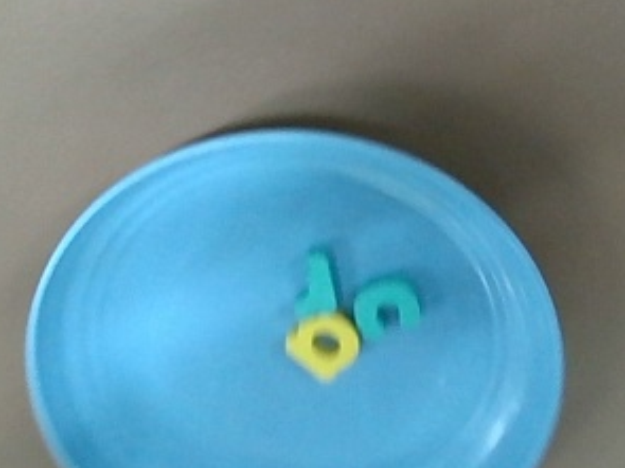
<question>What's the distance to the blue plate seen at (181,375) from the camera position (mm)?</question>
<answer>329 mm</answer>
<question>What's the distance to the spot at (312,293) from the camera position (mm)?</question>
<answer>308 mm</answer>
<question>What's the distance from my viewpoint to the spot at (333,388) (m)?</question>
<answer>0.330 m</answer>
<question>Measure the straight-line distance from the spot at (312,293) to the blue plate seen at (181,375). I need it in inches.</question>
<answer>2.6 in</answer>
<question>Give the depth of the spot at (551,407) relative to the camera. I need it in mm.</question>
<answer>308 mm</answer>
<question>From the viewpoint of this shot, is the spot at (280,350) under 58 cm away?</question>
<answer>Yes</answer>
